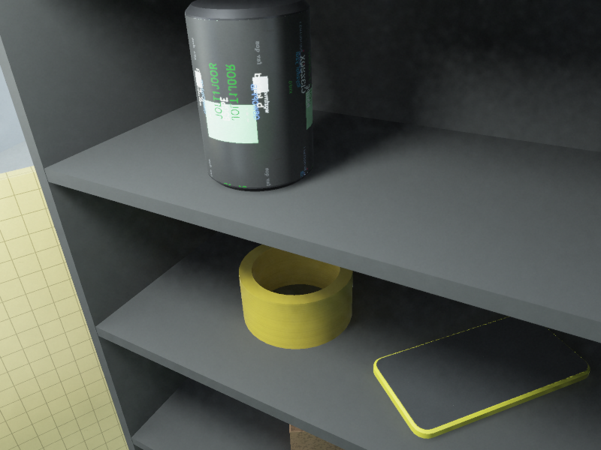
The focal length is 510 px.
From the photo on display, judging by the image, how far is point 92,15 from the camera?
378 mm

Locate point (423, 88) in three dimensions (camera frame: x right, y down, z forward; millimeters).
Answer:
(98, -109, 406)

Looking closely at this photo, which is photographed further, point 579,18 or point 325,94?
point 325,94

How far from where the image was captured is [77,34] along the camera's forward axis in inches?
14.61

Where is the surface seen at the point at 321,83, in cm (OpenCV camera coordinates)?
(1.9, -12.4, 44.8)

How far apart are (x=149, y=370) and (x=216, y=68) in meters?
0.362

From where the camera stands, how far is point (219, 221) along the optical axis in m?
0.305

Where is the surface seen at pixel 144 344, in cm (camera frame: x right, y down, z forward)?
(-13.2, 10.1, 43.2)

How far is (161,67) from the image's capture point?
1.478 ft

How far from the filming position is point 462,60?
38.1cm

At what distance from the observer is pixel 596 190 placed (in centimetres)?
31.5

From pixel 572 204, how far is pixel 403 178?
0.101 m

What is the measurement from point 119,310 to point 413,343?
26.7 cm

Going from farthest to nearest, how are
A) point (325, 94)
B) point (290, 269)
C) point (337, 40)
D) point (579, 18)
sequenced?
1. point (290, 269)
2. point (325, 94)
3. point (337, 40)
4. point (579, 18)

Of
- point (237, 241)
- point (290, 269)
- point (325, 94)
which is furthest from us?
point (237, 241)

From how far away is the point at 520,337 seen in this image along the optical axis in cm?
41.3

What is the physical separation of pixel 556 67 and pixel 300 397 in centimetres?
29.7

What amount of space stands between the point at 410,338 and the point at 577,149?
0.194 metres

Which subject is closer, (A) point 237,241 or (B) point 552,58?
(B) point 552,58

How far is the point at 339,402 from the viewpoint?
1.226ft

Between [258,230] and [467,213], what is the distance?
12.2 cm

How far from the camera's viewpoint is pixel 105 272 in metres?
0.449

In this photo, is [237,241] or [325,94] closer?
[325,94]
